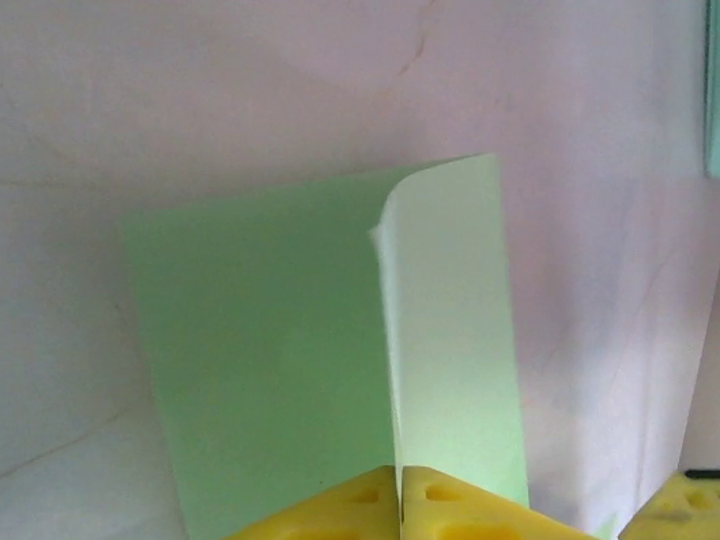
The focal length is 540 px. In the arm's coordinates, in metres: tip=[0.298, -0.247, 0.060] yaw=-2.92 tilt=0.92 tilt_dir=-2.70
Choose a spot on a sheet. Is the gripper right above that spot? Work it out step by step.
Sheet: at (300, 339)
Where the gripper would land: (262, 427)
Offset right in the picture ≈ 0.011 m
Offset up in the picture ≈ 0.017 m
Picture right, in the arm's axes = (cos(yaw), sin(yaw)) = (cos(-2.92), sin(-2.92)) = (-0.976, -0.220)
Picture up, in the arm's axes = (-sin(yaw), cos(yaw)) = (0.220, -0.976)
Move = offset right × picture right + offset up × picture up = 0.011 × (-0.976, -0.220) + 0.017 × (0.220, -0.976) = (-0.007, -0.019) m
Goal = tip + move = (0.298, -0.247) + (-0.007, -0.019) = (0.291, -0.266) m
Distance to move = √((-0.007)² + (-0.019)²) = 0.02025 m
Lined up (within 0.02 m)? 0.02025 ≥ 0.02, so no
